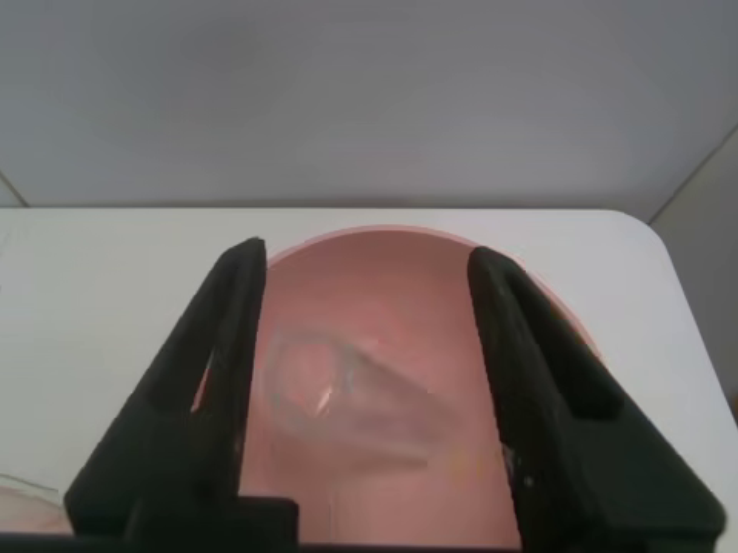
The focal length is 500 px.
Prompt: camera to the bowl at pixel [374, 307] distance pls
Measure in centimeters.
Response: 23.2 cm from the camera.

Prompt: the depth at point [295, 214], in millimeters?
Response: Close to 301 mm.

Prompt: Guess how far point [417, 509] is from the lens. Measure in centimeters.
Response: 21.4 cm, roughly.

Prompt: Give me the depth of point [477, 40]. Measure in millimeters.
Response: 218 mm.

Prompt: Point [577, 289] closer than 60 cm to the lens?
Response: Yes.

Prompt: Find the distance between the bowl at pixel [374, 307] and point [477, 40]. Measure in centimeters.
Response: My estimate is 12.4 cm.

